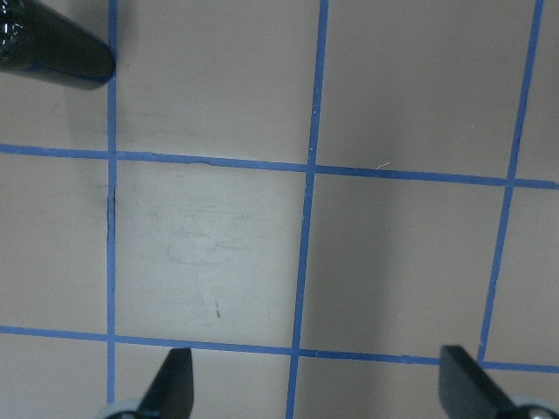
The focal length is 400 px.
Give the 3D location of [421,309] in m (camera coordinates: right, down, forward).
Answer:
(0.176, 0.128, 0.514)

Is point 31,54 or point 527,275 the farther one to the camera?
point 527,275

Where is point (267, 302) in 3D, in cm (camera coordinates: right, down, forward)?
(-2.0, 12.0, 51.6)

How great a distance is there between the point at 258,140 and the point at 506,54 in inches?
11.87

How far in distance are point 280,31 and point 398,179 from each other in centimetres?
22.1

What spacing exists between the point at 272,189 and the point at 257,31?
0.183 m

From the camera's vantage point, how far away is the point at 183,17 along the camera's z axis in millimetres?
461

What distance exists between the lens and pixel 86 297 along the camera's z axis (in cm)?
51.7

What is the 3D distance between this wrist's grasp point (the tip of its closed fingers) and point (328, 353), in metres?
0.390

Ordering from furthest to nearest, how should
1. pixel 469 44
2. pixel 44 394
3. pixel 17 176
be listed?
pixel 44 394, pixel 17 176, pixel 469 44

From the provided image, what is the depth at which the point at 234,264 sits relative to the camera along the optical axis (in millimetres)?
508

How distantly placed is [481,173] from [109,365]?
0.532 m

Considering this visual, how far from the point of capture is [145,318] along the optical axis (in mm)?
521

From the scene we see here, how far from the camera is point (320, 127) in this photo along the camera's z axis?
479 mm

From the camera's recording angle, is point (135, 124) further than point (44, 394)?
No

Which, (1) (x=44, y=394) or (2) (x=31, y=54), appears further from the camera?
(1) (x=44, y=394)

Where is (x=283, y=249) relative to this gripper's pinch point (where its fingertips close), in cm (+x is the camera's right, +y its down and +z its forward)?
(-1.2, -0.8, 34.4)

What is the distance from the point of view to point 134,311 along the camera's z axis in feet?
1.705

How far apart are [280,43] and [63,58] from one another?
0.744 ft

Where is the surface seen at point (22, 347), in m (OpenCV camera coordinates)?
(-0.344, 0.184, 0.529)

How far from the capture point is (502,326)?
1.694ft

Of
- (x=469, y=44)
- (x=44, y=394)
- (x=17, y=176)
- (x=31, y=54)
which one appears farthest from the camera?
(x=44, y=394)

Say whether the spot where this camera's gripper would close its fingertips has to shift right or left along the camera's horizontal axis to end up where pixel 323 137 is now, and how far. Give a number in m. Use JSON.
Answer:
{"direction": "right", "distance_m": 0.036}

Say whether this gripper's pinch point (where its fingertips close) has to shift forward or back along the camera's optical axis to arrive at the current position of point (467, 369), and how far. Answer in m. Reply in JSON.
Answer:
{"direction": "back", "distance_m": 0.035}

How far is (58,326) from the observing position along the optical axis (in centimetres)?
52.4

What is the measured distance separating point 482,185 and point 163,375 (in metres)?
0.464

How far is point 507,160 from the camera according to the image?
482 mm
